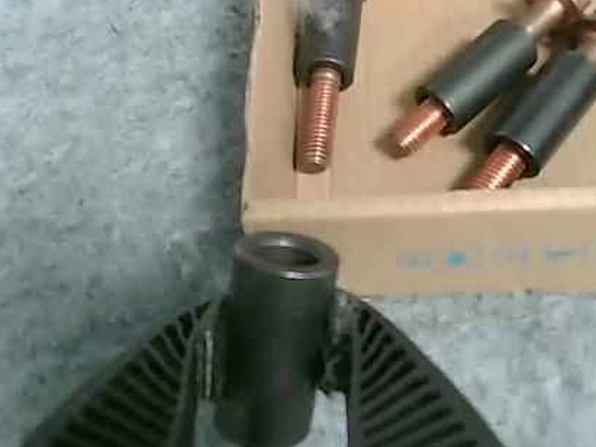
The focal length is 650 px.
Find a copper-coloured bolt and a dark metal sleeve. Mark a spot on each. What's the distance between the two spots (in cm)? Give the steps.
Copper-coloured bolt: pixel (502, 52), depth ≈ 18.4 cm
Dark metal sleeve: pixel (567, 86), depth ≈ 17.6 cm
Offset in the image plane ≈ 1.9 cm
Depth offset = 18.4 − 17.6 = 0.8 cm
Distance = √(offset in the image plane² + depth offset²) = √(1.9² + 0.8²) = 2.1 cm
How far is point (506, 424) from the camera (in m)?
0.154
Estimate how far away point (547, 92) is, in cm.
17.6
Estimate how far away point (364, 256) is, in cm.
14.8
